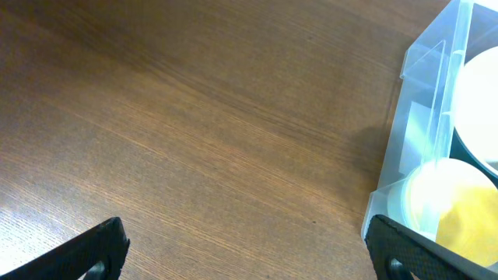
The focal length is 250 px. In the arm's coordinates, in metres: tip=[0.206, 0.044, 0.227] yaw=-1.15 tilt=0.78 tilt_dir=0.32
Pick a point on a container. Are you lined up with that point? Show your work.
Container: pixel (461, 34)
Where the gripper would land if lowered vertically: (229, 225)
Error right in the image ≈ 0.249 m
Error up in the image ≈ 0.207 m
Image right, in the arm's axes = (cos(yaw), sin(yaw)) = (cos(-1.15), sin(-1.15)) = (0.408, -0.913)
Image up, in the arm's axes = (-sin(yaw), cos(yaw)) = (0.913, 0.408)
Move = error right · image right + error up · image up = 0.249 · (0.408, -0.913) + 0.207 · (0.913, 0.408) = (0.291, -0.143) m
Target = tip + move = (0.206, 0.044) + (0.291, -0.143) = (0.497, -0.099) m
Distance to move = √(0.291² + (-0.143)²) = 0.324 m
Lined up (within 0.02 m)? 0.324 ≥ 0.02, so no
